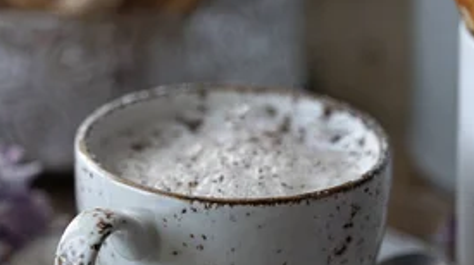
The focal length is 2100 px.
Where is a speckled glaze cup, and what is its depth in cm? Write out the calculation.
Location: (219, 241)
Edges: (54, 262), (381, 228)
Span in pixels = √((381 - 54)² + (262 - 228)²) = 329 px
Physical span ≈ 9.8 cm
Depth = focal length · physical span / span in pixels = 2100 · 9.8 / 329 = 62.6 cm
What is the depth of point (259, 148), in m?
0.662
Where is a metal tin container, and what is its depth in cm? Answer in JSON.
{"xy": [62, 54], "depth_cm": 80.7}
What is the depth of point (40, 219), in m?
0.747
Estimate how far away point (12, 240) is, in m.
0.739
